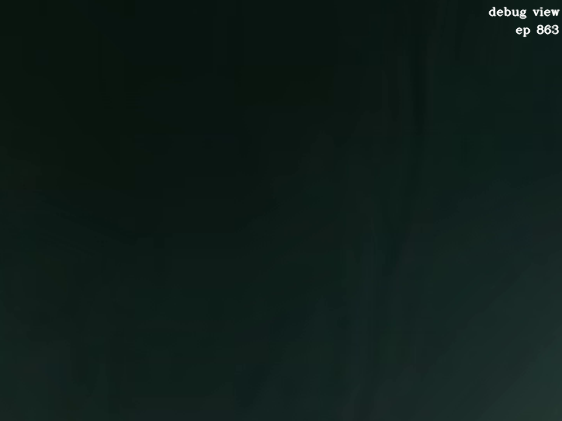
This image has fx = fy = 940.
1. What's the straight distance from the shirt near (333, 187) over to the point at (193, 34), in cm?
8.5 cm.
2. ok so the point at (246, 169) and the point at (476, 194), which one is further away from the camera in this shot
The point at (476, 194).
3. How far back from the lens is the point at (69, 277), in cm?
30.7 cm.
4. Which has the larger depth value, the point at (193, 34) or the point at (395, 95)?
The point at (395, 95).
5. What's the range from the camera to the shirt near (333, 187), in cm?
34.1 cm.
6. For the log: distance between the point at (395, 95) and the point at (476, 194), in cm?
7.0 cm.
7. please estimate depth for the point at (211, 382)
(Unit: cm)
36.0 cm.
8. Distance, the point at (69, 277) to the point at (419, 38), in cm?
14.3 cm.
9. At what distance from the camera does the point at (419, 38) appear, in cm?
32.5 cm.
